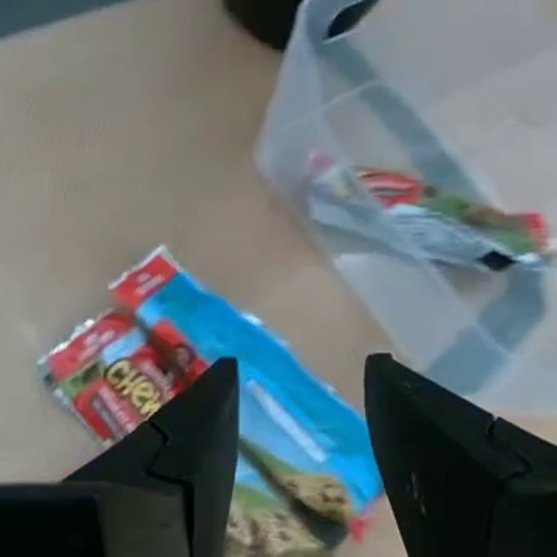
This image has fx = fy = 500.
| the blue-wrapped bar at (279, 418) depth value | 7.5 inches |
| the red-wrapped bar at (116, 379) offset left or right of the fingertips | 2.3 inches to the left |
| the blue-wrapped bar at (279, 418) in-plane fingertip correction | 0.0 inches to the left, 2.3 inches down |
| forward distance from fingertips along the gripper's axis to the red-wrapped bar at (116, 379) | 2.5 inches |
